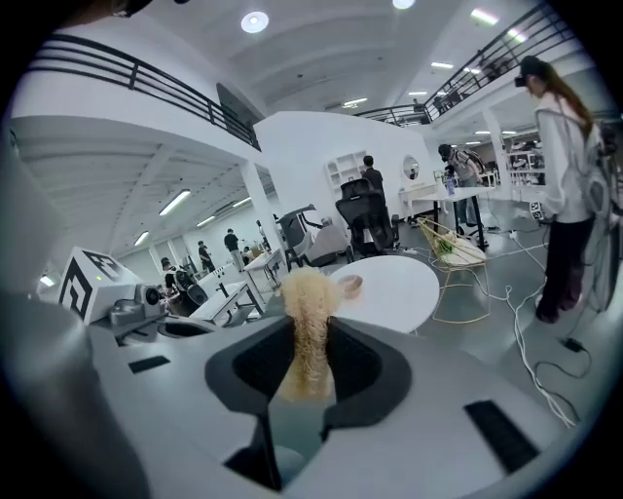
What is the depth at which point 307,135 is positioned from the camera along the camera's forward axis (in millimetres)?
2962

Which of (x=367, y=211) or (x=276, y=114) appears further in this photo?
(x=276, y=114)

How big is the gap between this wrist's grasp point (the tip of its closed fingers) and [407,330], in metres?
0.378

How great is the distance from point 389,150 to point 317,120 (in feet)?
5.909

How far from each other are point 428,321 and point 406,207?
295.8cm

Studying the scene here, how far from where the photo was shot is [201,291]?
1.929m

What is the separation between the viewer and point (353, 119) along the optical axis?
8.824 ft

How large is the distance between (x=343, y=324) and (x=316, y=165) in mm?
3593

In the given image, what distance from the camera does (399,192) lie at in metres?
3.006

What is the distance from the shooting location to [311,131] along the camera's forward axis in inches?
114.70

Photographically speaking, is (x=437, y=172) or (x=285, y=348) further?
(x=437, y=172)

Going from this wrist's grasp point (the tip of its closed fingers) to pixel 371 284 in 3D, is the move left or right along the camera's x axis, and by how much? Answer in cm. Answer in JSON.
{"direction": "right", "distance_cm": 25.3}

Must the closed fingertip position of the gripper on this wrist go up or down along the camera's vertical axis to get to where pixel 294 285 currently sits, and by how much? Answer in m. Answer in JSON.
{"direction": "up", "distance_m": 0.024}

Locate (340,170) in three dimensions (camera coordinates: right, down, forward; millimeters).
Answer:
(630, -1685, 3023)

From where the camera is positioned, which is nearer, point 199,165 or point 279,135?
point 199,165

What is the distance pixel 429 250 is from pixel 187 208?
6.215m

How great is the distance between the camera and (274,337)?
8.0 centimetres

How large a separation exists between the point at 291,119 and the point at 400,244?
3679mm

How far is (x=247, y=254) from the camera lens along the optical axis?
434.7cm

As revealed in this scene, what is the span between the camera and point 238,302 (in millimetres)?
1897

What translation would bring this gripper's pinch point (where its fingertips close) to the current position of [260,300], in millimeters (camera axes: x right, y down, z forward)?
(-864, 874, 2230)

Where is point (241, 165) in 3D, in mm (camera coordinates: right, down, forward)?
(-1406, -1627, 2585)

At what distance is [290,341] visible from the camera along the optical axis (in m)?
0.095

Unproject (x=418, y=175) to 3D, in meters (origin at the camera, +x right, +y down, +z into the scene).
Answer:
(2.537, -1.674, 2.869)

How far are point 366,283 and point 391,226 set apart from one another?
123.9 cm

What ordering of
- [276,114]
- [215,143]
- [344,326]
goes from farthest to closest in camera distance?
[276,114] > [215,143] > [344,326]

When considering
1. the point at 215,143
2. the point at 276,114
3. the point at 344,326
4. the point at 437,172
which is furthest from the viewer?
the point at 276,114
